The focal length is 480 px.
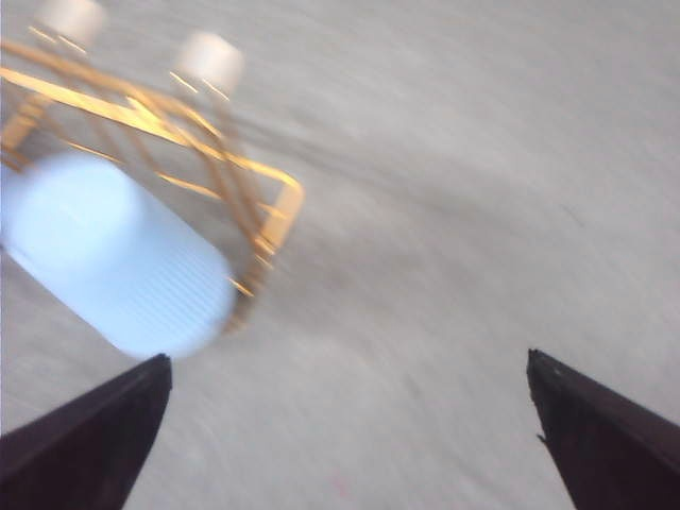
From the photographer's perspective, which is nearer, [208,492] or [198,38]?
[208,492]

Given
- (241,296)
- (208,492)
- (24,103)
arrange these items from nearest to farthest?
(208,492), (241,296), (24,103)

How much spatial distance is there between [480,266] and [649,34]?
0.915ft

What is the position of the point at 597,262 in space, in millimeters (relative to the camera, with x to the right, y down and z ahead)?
(185, 7, 359)

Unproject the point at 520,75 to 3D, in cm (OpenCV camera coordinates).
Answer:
(14.6, -15.2, 41.2)

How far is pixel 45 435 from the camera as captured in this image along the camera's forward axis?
0.080 metres

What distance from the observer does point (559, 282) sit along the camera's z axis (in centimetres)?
35.3

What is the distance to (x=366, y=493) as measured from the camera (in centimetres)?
30.4

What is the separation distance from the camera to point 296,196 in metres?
0.369

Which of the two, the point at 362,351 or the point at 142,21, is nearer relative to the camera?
the point at 362,351

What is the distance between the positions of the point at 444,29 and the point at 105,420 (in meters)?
0.427

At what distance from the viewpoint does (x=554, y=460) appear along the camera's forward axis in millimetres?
98

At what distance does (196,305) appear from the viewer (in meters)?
0.271

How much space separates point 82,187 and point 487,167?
28.7 centimetres

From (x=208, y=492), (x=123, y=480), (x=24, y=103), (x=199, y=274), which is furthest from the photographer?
(x=24, y=103)

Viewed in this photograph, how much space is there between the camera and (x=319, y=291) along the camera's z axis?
0.345m

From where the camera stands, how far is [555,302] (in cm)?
34.8

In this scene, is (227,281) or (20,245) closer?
(20,245)

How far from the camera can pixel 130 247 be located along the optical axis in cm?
20.9

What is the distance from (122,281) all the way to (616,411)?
7.89 inches

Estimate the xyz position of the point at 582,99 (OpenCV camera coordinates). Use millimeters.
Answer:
(196, -130, 406)

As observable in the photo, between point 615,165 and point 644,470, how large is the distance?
368 mm

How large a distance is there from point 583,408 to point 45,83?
1.486 ft
